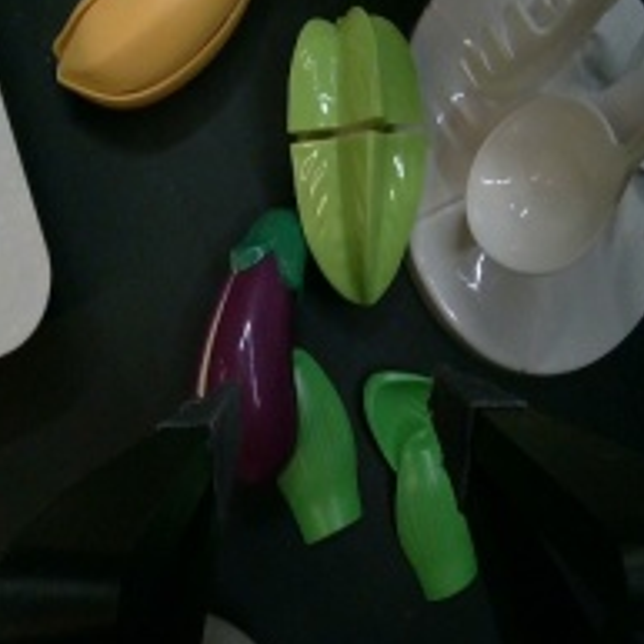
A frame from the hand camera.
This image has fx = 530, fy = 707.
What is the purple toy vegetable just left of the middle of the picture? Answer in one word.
Eggplant

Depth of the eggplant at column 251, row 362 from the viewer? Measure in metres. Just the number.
0.177

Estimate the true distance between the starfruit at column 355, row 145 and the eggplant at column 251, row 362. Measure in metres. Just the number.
0.065

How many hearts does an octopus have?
Three hearts

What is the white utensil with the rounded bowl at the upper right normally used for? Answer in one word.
Eating

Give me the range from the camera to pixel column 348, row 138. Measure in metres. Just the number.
0.179

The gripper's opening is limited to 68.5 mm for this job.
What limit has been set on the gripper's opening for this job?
The gripper's opening is limited to 68.5 mm.

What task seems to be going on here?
A gripper appears to be reaching in to pick up toy food pieces from a dark surface.

